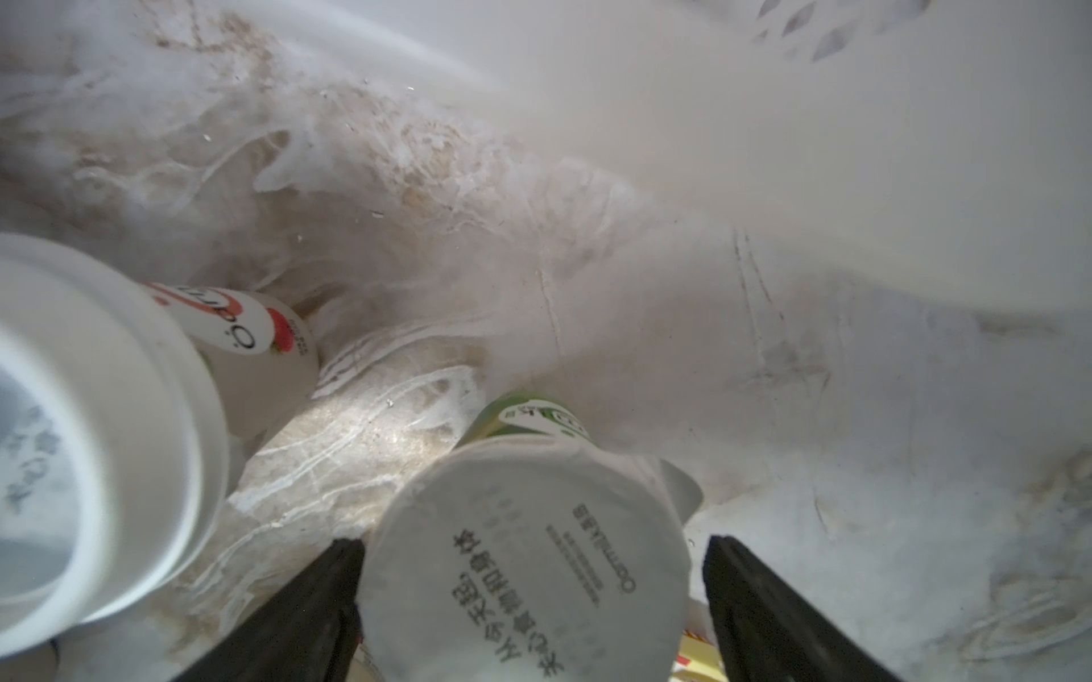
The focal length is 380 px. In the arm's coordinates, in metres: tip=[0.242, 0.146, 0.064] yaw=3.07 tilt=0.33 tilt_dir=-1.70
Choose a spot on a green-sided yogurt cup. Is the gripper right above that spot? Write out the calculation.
Green-sided yogurt cup: pixel (518, 583)
Going straight down, the gripper lands at: (540, 558)
Error right in the picture ~ -0.004 m
Error up in the picture ~ 0.004 m
Picture right, in the arm's axes = (cos(yaw), sin(yaw)) = (cos(3.07), sin(3.07)) = (-0.997, 0.072)
Picture up, in the arm's axes = (-sin(yaw), cos(yaw)) = (-0.072, -0.997)
Move = error right * picture right + error up * picture up = -0.004 * (-0.997, 0.072) + 0.004 * (-0.072, -0.997) = (0.004, -0.004) m
Target = tip + move = (0.242, 0.146) + (0.004, -0.004) = (0.246, 0.142) m
Distance to move = sqrt(0.004**2 + (-0.004)**2) = 0.006 m
Lined up (within 0.02 m)? 0.006 < 0.02, so yes
